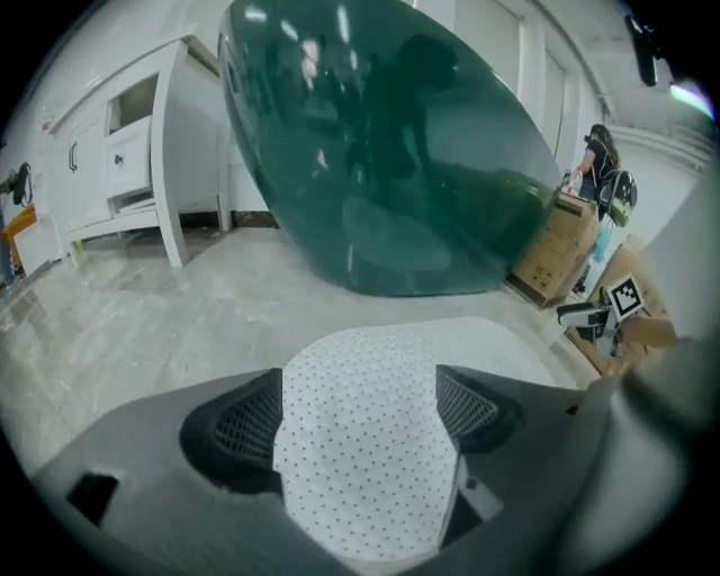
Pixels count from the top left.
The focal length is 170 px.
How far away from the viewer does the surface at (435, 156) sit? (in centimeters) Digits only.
22.7
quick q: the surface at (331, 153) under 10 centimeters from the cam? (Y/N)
N
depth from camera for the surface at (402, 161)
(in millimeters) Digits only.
228
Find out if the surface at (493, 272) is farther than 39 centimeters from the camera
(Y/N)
Y
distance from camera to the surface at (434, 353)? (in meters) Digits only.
0.323
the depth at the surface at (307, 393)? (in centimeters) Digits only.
22.4
